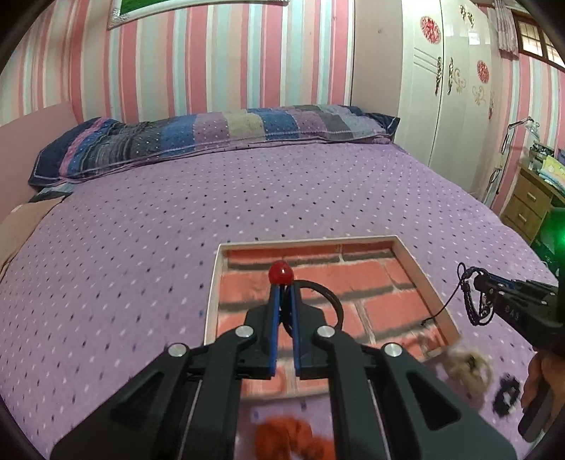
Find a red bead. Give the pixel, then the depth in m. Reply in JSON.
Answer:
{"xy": [280, 272], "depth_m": 0.123}

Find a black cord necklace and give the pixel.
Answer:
[329,295]

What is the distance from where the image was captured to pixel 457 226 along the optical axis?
18.18 inches

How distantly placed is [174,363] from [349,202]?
540 mm

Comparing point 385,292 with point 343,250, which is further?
point 343,250

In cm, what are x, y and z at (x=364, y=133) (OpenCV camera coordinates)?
(45.8, -54.2, 108.3)

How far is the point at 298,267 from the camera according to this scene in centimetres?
35.7

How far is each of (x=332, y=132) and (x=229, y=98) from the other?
0.813 metres

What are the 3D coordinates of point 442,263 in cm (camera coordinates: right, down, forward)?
(33.0, 6.8, 35.8)

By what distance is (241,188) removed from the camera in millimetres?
587

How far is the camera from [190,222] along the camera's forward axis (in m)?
0.453

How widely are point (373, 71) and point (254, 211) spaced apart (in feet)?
4.601

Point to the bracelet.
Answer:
(472,300)

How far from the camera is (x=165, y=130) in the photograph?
855mm

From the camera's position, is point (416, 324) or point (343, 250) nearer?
point (416, 324)

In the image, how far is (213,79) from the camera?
3.933 feet

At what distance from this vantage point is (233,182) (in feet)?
2.050

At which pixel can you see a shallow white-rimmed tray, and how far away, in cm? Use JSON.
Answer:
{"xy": [421, 274], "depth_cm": 30.4}

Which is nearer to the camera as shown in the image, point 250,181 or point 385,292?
point 385,292

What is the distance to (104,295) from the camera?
0.277 metres

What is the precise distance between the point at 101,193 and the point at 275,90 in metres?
1.311
